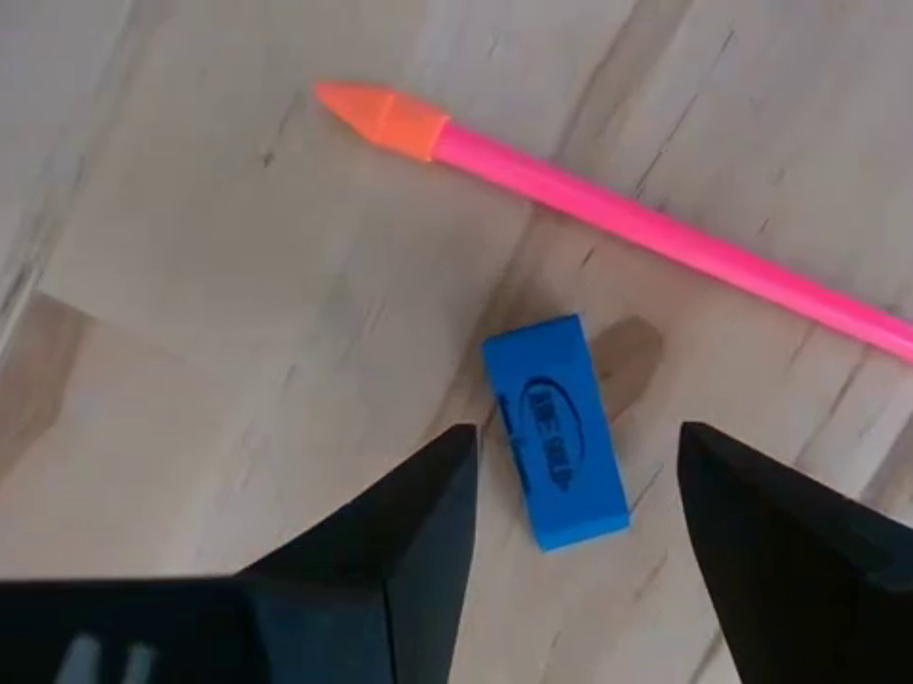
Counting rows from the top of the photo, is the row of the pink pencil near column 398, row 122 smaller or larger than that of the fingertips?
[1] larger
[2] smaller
[2] smaller
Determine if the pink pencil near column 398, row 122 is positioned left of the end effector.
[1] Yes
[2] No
[1] Yes
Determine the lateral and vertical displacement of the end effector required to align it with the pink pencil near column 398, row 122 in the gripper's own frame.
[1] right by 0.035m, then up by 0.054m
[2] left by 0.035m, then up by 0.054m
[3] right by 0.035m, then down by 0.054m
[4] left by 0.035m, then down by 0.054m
[2] left by 0.035m, then up by 0.054m
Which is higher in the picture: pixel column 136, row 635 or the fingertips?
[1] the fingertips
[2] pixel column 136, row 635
[1] the fingertips
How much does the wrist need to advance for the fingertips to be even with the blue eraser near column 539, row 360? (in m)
0.012m
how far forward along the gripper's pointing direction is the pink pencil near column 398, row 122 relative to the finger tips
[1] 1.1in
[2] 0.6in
[1] 1.1in
